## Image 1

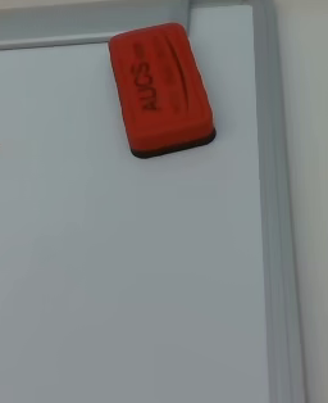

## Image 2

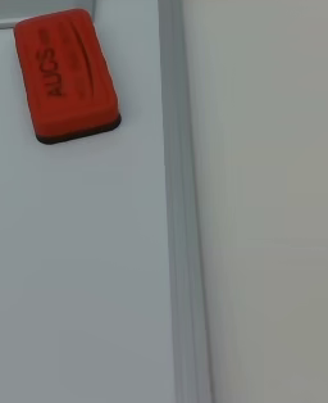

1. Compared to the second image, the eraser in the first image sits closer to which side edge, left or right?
right
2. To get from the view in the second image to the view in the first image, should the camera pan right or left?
left
